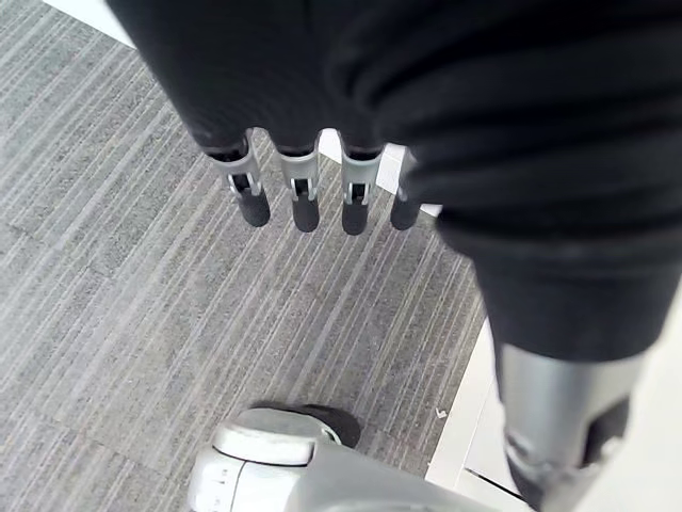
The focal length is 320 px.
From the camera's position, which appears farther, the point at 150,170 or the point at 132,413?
the point at 150,170

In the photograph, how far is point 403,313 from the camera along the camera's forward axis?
0.64 meters

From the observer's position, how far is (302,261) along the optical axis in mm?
624

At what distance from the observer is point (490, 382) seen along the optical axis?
538 mm

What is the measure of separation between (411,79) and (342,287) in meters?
0.57

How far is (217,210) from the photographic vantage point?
616mm

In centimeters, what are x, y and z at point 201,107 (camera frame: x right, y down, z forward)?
(-3.9, -4.0, 8.6)

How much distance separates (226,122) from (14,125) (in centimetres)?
78.8

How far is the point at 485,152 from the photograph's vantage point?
64 mm

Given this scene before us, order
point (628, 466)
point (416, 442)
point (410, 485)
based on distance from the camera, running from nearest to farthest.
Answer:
1. point (410, 485)
2. point (628, 466)
3. point (416, 442)

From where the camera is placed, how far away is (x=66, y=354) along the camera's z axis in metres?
0.53

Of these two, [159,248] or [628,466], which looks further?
[159,248]

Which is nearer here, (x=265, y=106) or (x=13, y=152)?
(x=265, y=106)

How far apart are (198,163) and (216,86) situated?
626 millimetres

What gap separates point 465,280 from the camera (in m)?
0.67

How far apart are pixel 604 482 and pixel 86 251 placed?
0.77 metres

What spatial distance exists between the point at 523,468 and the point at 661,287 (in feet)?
0.28

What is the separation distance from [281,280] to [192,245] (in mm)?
173

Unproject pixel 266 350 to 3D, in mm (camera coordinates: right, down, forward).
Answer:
(-151, 162, 581)

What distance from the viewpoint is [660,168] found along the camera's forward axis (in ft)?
0.18

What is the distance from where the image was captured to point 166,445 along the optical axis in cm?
52.5

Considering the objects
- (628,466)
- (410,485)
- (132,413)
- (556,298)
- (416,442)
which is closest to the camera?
(556,298)

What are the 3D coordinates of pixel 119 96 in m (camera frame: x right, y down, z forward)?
(-0.445, -0.313, 0.628)
